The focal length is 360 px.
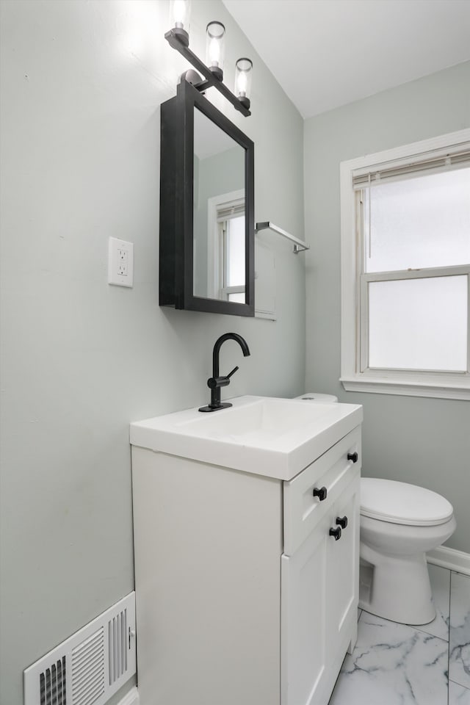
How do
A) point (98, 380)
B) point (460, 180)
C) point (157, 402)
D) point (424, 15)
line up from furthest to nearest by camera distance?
point (460, 180) > point (424, 15) > point (157, 402) > point (98, 380)

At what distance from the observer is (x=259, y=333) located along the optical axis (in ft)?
5.63

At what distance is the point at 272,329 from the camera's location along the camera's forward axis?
72.0 inches

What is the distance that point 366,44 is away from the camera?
1.67 m

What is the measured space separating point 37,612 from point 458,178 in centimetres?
240

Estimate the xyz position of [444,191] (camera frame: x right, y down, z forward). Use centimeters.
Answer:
(110, -84, 187)

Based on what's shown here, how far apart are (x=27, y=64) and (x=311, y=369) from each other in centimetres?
186

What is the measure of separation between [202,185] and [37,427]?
2.87ft

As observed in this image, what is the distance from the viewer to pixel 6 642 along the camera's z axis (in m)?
0.74

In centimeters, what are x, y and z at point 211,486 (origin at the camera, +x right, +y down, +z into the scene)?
(-5, 32, 84)

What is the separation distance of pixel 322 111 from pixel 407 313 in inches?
51.2

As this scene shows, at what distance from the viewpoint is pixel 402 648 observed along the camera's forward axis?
51.4 inches

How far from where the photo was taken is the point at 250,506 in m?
0.78

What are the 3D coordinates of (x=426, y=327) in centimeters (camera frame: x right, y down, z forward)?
(103, -13, 192)

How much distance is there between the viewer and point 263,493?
76 centimetres

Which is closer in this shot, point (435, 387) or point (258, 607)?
point (258, 607)

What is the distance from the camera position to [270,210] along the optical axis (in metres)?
1.81

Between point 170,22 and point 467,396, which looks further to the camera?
point 467,396

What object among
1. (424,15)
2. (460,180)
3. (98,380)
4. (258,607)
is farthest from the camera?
(460,180)

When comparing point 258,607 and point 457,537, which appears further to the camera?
point 457,537

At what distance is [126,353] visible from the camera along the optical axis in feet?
3.32

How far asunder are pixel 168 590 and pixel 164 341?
0.69 meters

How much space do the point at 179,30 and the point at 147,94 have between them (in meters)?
0.19
